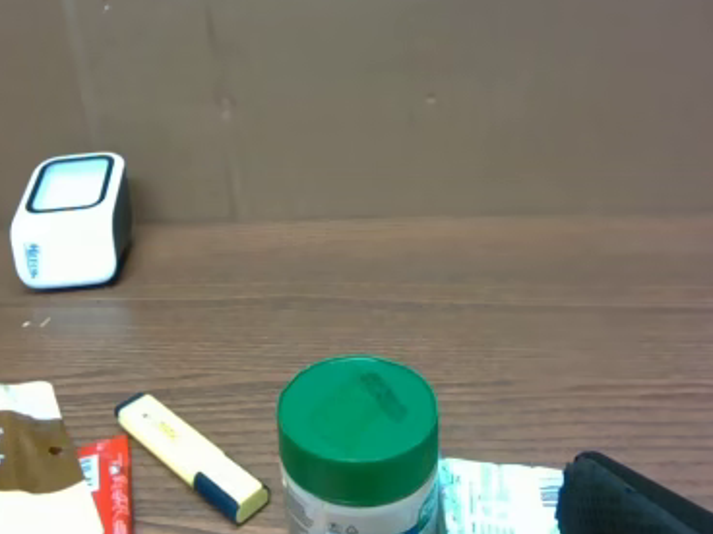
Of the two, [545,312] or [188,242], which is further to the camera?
[188,242]

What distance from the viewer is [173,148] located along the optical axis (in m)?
0.615

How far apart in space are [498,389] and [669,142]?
324 mm

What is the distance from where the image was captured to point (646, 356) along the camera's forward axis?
424 mm

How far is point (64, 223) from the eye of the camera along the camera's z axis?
0.500 m

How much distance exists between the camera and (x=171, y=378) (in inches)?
16.20

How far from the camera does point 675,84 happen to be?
56.6 centimetres

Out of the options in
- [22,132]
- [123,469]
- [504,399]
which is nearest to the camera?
[123,469]

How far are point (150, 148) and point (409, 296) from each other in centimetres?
31.2

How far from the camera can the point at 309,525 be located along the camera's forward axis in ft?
0.824

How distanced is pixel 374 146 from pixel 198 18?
0.202 metres

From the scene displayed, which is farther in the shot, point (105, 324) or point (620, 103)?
point (620, 103)

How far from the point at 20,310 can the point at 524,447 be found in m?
0.400

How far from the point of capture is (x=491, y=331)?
452 mm

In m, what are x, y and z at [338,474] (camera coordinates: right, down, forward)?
(-0.007, 0.076, 0.232)

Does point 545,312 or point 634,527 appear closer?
point 634,527

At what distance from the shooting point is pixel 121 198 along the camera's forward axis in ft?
1.794

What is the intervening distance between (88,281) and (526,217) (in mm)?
405

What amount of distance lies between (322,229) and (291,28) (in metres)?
0.189

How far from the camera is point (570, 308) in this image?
477 mm

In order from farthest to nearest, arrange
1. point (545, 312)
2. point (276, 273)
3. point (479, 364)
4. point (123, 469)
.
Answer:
1. point (276, 273)
2. point (545, 312)
3. point (479, 364)
4. point (123, 469)

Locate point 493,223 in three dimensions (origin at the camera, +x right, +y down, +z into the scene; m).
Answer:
(0.125, -0.041, 0.612)

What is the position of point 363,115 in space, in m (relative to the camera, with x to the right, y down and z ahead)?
(0.005, -0.142, 0.590)
